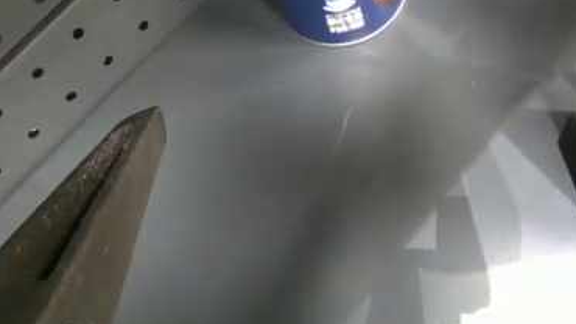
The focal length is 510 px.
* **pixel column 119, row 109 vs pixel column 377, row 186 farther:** pixel column 119, row 109
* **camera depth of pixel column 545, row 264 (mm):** 195
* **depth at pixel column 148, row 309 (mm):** 222
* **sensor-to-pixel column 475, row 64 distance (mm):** 231
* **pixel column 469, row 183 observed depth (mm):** 212
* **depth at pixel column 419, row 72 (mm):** 236
